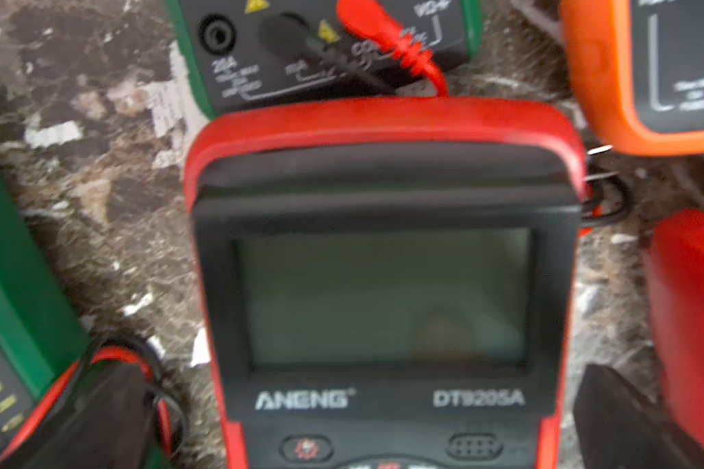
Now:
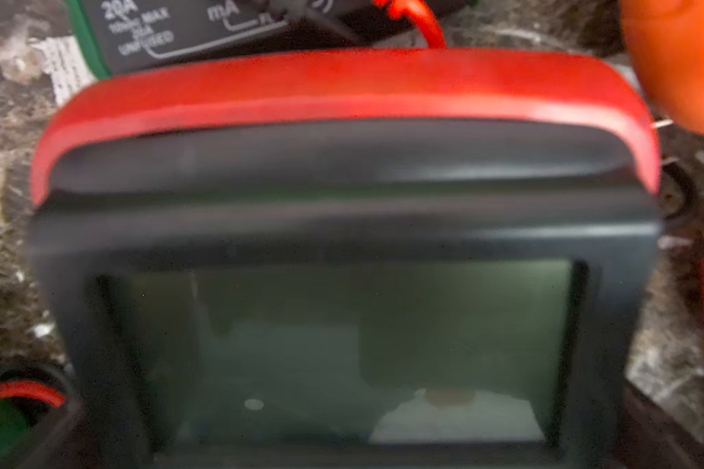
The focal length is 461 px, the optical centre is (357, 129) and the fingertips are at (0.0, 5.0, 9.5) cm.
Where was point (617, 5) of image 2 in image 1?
[567, 64]
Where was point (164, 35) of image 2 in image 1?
[254, 83]
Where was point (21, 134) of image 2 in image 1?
[126, 154]
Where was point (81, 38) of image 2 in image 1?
[195, 85]
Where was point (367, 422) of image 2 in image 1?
[398, 347]
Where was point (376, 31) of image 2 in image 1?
[399, 81]
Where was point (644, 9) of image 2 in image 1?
[581, 69]
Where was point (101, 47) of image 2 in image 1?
[209, 92]
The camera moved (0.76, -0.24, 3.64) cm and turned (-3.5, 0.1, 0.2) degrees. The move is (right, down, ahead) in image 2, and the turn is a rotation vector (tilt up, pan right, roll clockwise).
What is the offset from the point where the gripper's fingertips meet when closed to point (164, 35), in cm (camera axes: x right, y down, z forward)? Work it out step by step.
In image 1: (254, 83)
Lens distortion: small
With the camera's turn undone = (254, 83) rotated by (3.5, -0.1, -0.2) degrees = (252, 55)
Parallax in x = 252 - 164 = 88 px
Pixels from centre = 252 - 357 = -105 px
Depth = (focal length * move right - pixels from centre * move ahead) / parallax = (461 * 0.76 - (-105) * 3.64) / 88 = (350.36 - (-382.2)) / 88 = 732.56 / 88 = 8.3 cm
Right of the camera = (x - centre x) * depth / focal length = (164 - 357) * 8.3 / 461 = -3.5 cm
Down from the camera = (y - centre y) * depth / focal length = (35 - 129) * 8.3 / 461 = -1.7 cm
Offset = (right, down, depth) - fingertips = (-3.5, -1.7, 8.3) - (0.0, 5.0, 9.5) = (-3.5, -6.7, -1.2) cm
Would the fingertips close on that exact spot? no
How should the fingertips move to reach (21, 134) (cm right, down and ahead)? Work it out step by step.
In image 1: (126, 154)
Lens distortion: small
With the camera's turn undone = (126, 154) rotated by (3.5, -0.1, -0.2) degrees = (125, 127)
Parallax in x = 125 - 21 = 104 px
Pixels from centre = 125 - 357 = -232 px
Depth = (focal length * move right - pixels from centre * move ahead) / parallax = (461 * 0.76 - (-232) * 3.64) / 104 = (350.36 - (-844.48)) / 104 = 1194.84 / 104 = 11.5 cm
Right of the camera = (x - centre x) * depth / focal length = (21 - 357) * 11.5 / 461 = -8.4 cm
Down from the camera = (y - centre y) * depth / focal length = (134 - 129) * 11.5 / 461 = 0.1 cm
Offset = (right, down, depth) - fingertips = (-8.4, 0.1, 11.5) - (0.0, 5.0, 9.5) = (-8.4, -4.9, 2.0) cm
Would the fingertips close on that exact spot? no
